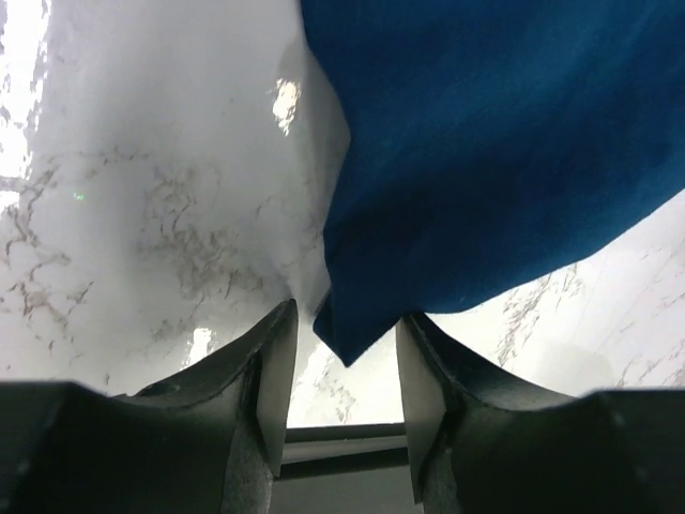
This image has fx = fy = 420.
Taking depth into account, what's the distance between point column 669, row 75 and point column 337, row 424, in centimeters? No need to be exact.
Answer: 19 centimeters
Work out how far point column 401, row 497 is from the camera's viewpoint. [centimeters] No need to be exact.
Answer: 26 centimeters
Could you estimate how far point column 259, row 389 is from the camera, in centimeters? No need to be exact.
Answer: 9 centimeters
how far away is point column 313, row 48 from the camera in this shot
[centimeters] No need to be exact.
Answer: 11 centimeters
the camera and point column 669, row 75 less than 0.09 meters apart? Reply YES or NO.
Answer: NO
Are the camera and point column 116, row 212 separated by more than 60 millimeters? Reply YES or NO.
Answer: YES
